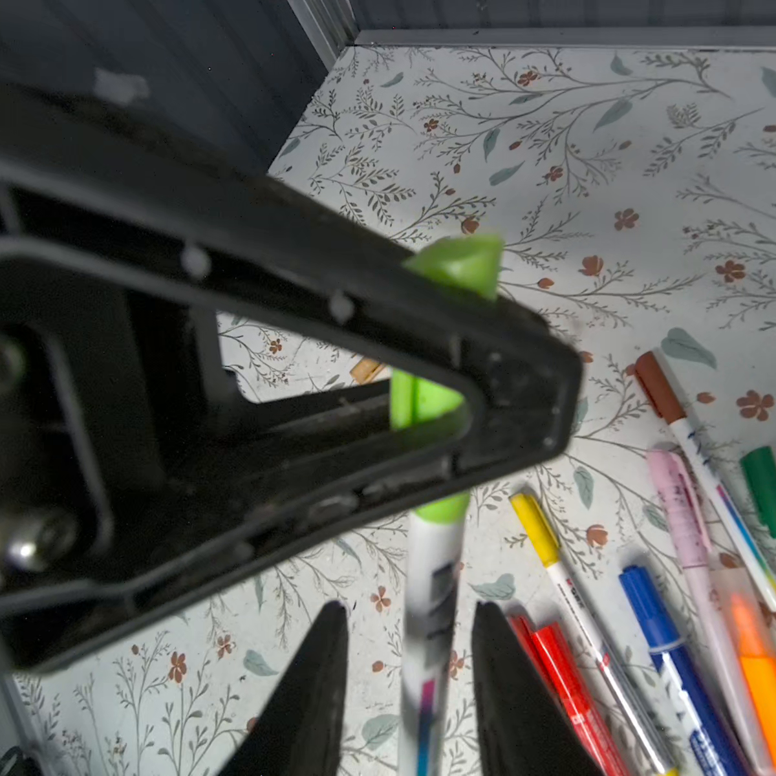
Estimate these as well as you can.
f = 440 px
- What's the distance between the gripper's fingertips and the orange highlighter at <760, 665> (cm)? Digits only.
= 20.0
